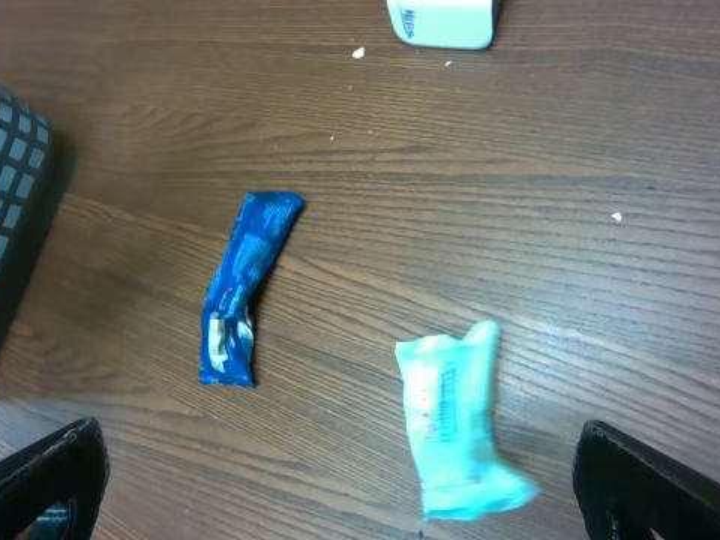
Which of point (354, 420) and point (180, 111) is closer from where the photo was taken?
point (354, 420)

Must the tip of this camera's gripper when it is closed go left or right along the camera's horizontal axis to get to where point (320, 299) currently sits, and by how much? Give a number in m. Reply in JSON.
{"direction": "left", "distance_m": 0.030}

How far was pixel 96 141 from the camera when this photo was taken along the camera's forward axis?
57.4 centimetres

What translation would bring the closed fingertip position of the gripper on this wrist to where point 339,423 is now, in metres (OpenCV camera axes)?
(-0.012, 0.089, 0.297)

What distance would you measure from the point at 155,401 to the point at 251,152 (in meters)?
0.262

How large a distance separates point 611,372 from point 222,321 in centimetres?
29.4

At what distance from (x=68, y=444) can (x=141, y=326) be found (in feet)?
1.444

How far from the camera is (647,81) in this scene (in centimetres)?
37.1

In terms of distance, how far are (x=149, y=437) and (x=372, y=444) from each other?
22.3 centimetres

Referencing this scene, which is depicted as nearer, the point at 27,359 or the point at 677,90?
the point at 677,90

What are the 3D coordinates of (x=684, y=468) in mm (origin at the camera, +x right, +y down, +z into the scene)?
(49, 30, 75)

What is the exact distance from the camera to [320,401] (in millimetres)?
402

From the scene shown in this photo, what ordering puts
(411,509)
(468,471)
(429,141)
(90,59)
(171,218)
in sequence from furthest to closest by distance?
(90,59), (171,218), (429,141), (411,509), (468,471)

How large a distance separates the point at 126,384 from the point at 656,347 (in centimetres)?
45.8

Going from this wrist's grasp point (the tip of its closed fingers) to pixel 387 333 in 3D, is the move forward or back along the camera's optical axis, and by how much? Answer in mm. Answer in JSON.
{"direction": "forward", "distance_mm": 301}

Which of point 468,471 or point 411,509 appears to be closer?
point 468,471

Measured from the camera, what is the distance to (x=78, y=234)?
0.548 m

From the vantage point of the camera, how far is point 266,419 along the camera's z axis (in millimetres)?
415

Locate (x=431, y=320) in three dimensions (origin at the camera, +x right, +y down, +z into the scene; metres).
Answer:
(0.056, 0.039, 0.386)

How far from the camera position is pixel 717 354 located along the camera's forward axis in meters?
0.318

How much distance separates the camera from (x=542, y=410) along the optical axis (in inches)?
13.57

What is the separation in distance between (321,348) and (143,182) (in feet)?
0.954

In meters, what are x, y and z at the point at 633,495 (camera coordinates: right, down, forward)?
(0.043, 0.036, 0.079)

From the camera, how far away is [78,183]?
567 mm

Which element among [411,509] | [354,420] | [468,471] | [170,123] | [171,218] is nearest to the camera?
[468,471]

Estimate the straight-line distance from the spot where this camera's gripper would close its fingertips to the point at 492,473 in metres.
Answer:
0.251

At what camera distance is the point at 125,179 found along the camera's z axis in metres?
0.541
